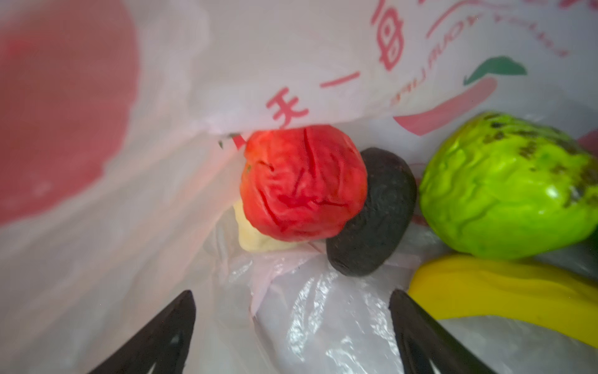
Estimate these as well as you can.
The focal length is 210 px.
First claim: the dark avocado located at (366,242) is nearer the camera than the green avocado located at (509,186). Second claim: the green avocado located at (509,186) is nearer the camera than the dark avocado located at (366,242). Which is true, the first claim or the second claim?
The second claim.

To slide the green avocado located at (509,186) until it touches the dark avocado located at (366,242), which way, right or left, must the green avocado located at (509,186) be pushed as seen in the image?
Left.

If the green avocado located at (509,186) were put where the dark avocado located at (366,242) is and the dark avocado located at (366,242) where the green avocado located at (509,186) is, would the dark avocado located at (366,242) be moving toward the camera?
Yes.

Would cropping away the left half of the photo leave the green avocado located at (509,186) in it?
Yes.

